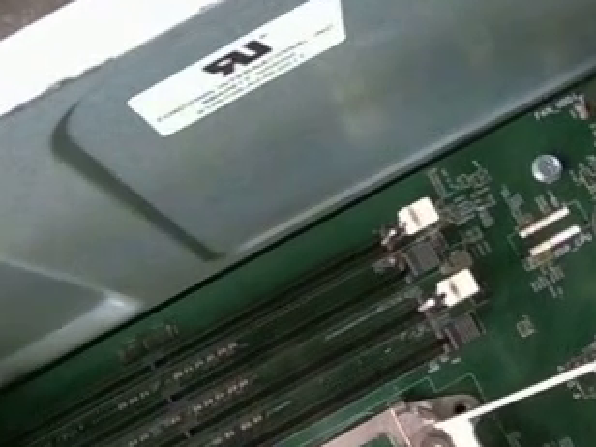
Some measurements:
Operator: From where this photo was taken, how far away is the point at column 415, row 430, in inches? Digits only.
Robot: 7.6
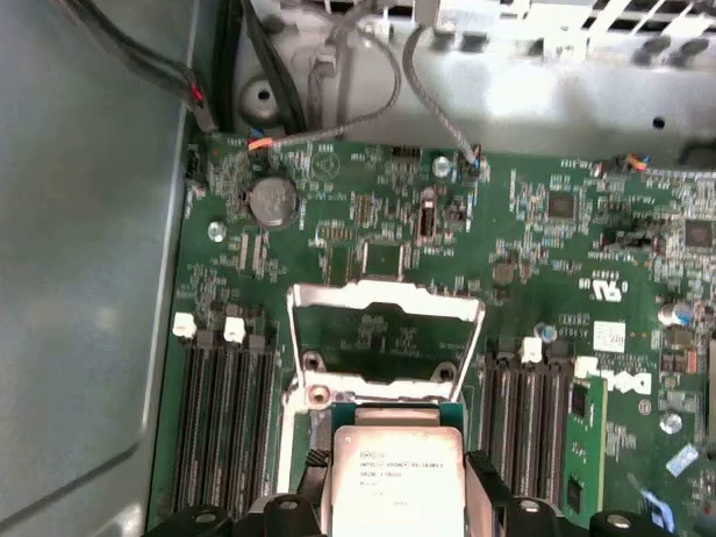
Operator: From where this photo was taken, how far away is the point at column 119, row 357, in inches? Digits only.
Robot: 6.5
